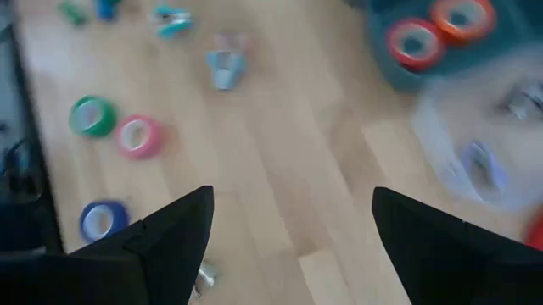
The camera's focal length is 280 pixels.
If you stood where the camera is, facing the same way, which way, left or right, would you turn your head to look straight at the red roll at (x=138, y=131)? left
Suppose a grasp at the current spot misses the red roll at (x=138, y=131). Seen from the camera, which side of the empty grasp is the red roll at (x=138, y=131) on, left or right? left
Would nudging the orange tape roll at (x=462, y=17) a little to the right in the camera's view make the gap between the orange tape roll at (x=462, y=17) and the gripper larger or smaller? larger
